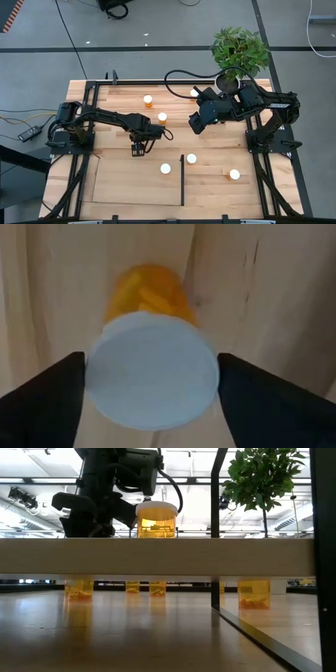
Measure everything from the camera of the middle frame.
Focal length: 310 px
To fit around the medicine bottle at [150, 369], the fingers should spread 3.9 centimeters.
